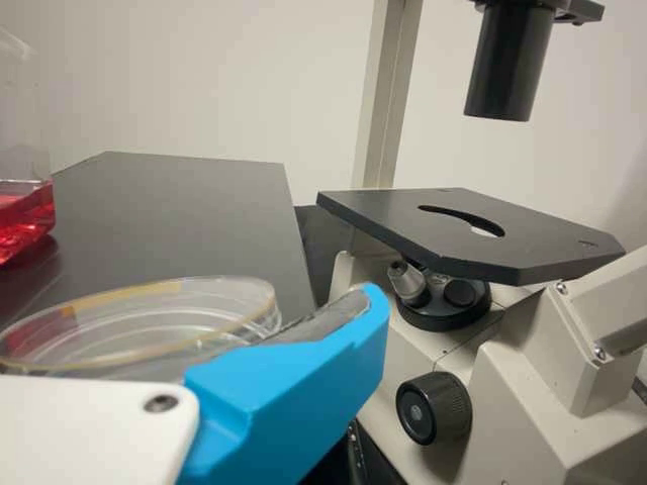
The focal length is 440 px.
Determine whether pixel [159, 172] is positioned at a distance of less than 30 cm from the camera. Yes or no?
No.

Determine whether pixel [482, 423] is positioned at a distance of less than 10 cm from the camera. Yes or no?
No.

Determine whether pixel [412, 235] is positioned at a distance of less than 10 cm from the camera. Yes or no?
No.

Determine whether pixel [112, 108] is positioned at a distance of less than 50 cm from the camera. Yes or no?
No.

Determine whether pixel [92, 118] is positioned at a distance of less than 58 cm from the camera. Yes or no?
No.

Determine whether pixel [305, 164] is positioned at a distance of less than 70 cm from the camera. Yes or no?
No.

